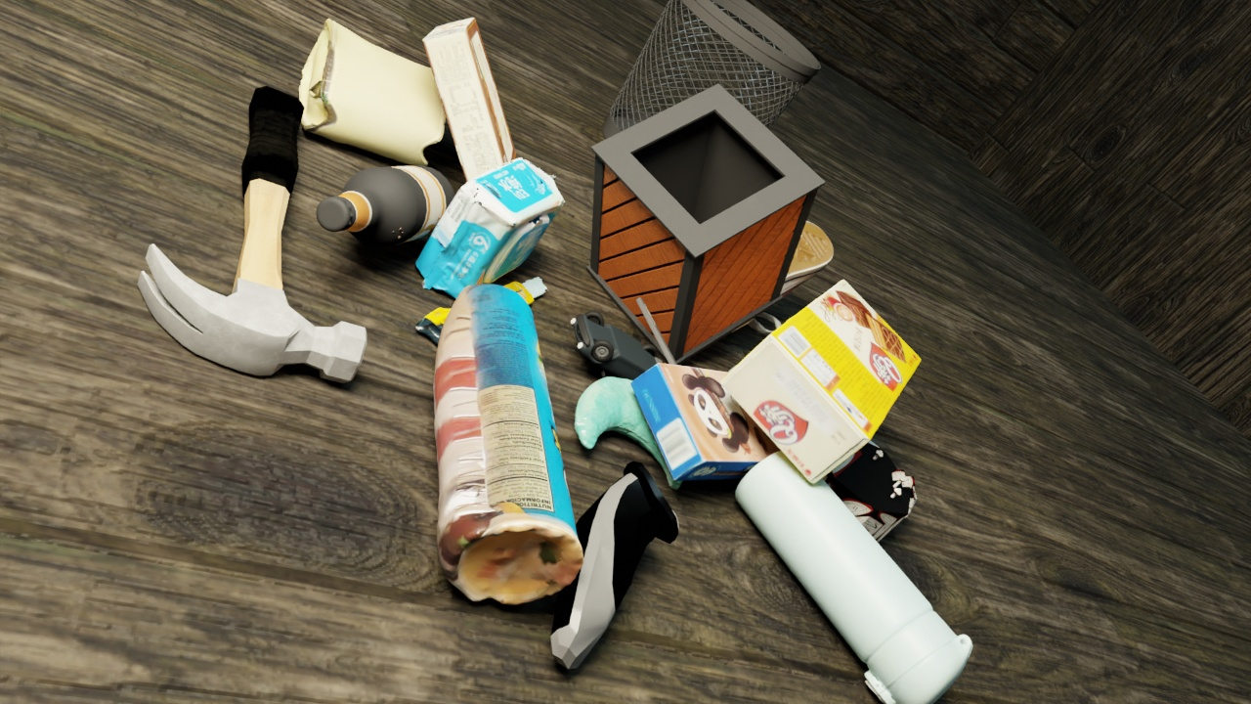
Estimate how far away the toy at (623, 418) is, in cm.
70.5
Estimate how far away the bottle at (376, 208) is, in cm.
67.5
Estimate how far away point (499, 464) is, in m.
0.535
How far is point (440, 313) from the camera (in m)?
0.733
